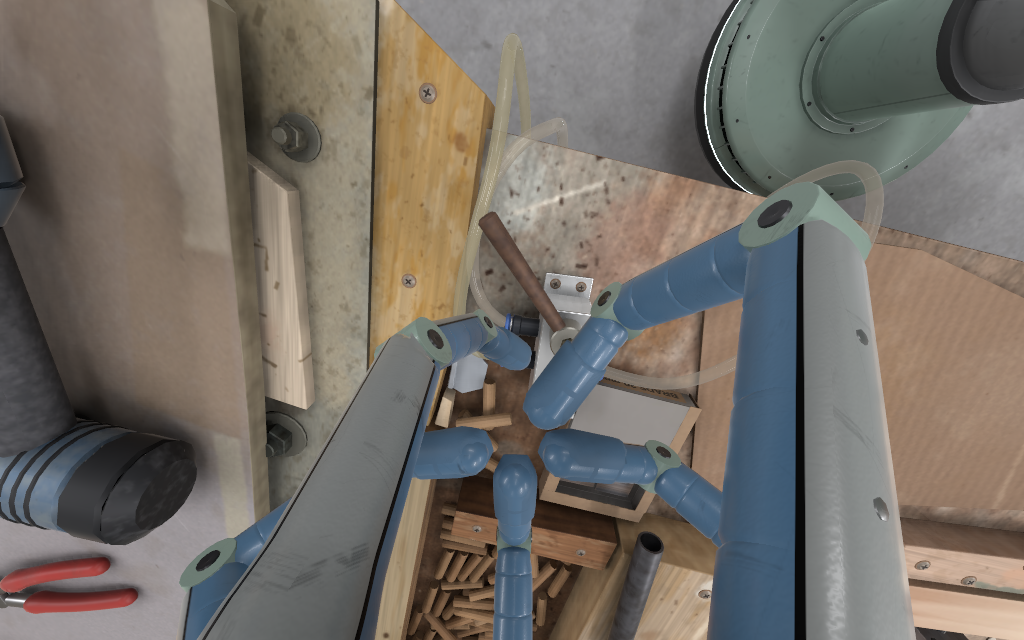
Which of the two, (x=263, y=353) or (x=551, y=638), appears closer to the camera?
(x=263, y=353)

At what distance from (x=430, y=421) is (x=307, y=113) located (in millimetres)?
221

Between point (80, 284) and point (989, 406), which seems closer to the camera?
point (80, 284)

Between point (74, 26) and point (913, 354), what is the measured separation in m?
0.514

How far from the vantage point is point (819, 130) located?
0.653m

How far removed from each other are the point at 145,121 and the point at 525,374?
260mm

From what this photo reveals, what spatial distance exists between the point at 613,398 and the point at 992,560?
1.110 ft

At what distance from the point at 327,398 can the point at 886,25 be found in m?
0.812

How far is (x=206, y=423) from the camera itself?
0.253 m

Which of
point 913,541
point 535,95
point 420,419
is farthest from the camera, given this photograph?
point 535,95

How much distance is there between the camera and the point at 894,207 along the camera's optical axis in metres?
0.937

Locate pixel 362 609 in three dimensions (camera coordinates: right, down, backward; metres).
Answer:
(-0.016, 0.031, -0.039)

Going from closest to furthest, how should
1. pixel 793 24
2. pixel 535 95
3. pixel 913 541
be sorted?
pixel 913 541 < pixel 793 24 < pixel 535 95

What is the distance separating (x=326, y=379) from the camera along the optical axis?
0.904 ft

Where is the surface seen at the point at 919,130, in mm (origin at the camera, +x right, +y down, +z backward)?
(707, -329, -644)

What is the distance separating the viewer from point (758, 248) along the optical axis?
0.208 feet

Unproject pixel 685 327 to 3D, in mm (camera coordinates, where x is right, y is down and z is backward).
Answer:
(126, 5, -268)

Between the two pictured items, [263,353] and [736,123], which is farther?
[736,123]

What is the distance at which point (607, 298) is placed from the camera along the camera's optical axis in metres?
0.104

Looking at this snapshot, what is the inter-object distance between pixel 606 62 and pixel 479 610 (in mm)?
1045

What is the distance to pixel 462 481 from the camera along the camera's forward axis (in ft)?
1.072

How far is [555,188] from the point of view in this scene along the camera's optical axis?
0.780ft

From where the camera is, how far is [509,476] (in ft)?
0.386
